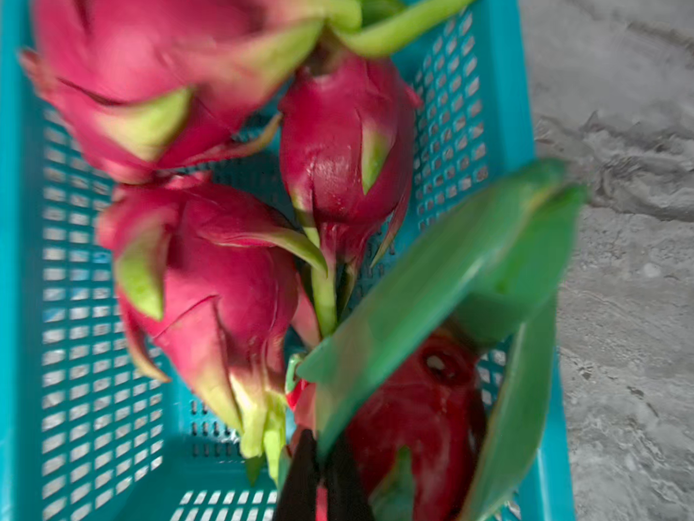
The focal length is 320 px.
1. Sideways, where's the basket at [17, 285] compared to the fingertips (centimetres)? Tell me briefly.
Close to 15.6 cm to the left.
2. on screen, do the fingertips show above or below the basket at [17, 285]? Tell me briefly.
The fingertips appear below the basket at [17, 285] in the photo.
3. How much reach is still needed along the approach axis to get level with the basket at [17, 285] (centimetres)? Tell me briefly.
About 7.5 cm.
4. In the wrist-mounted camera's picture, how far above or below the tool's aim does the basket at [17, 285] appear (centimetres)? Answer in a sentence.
Go 1.0 cm up.
